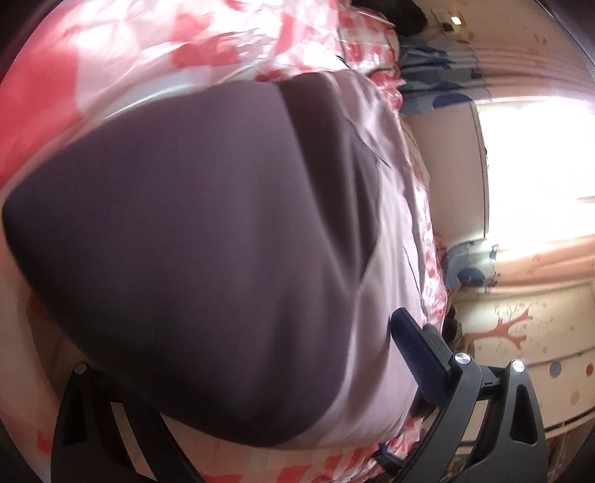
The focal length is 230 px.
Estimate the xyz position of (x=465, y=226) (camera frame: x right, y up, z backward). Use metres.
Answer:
(1.087, 0.158, -1.207)

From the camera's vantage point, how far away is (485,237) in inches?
45.94

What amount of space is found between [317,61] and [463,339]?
1795mm

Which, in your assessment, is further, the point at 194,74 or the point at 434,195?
the point at 434,195

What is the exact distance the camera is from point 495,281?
124.1 cm

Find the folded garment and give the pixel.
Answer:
[208, 268]

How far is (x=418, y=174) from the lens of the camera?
35.05 inches

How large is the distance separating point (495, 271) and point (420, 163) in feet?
3.288

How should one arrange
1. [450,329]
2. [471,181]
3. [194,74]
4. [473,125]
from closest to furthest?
[194,74] < [473,125] < [471,181] < [450,329]

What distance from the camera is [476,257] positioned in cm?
120.5

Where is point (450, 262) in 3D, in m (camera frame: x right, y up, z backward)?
(1.024, -0.078, -1.298)

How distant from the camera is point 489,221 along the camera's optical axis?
1.101 meters

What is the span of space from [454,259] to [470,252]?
13.1 centimetres

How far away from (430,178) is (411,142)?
34.3 cm

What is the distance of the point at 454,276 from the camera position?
1336 mm

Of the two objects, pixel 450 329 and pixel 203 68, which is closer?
pixel 203 68

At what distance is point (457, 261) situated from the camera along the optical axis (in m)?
1.286

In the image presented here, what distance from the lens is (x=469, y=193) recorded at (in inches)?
41.60
